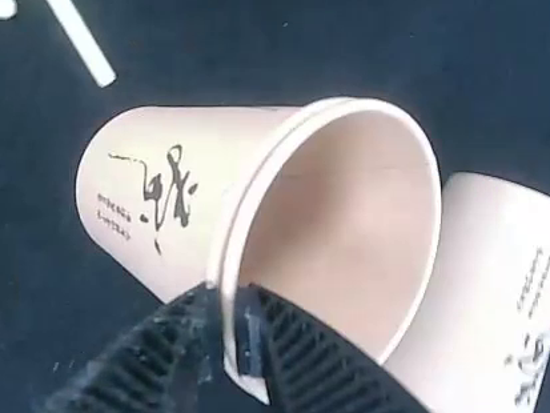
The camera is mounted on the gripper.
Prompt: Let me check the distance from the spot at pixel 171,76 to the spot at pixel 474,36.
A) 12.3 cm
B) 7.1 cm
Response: A) 12.3 cm

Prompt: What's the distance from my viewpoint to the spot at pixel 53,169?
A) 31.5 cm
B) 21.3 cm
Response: B) 21.3 cm

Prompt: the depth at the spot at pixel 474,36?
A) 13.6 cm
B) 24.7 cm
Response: B) 24.7 cm

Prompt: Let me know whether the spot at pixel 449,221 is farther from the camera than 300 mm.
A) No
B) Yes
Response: A) No

